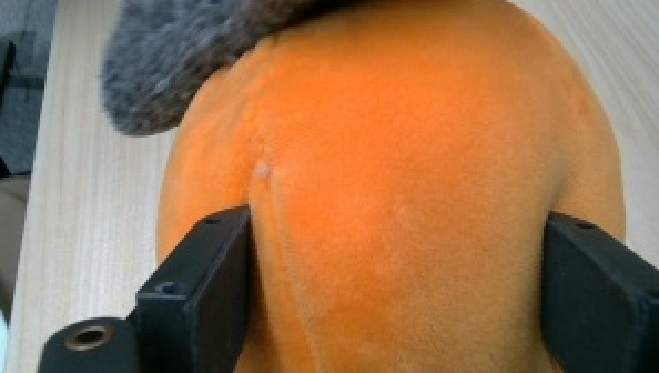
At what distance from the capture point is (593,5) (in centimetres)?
25.9

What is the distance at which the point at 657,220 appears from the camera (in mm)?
183

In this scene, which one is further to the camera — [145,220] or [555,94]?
[145,220]

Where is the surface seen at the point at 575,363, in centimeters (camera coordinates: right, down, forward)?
(3.9, 2.8, 7.4)

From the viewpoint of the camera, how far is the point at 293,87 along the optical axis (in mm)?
88

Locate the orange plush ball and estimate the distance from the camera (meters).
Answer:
(384, 274), 0.075 meters

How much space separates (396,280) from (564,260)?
1.13 inches

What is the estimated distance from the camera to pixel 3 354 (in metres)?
0.244

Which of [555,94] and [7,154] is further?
[7,154]

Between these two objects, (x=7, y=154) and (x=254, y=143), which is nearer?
(x=254, y=143)

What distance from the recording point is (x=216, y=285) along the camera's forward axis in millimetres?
70

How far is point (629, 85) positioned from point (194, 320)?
235mm

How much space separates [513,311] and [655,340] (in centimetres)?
2.1

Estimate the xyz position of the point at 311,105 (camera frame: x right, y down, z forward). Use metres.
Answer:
(-0.003, -0.014, 0.086)

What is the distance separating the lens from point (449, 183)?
0.259ft

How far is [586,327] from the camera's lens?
0.072m

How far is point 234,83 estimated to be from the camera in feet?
0.329
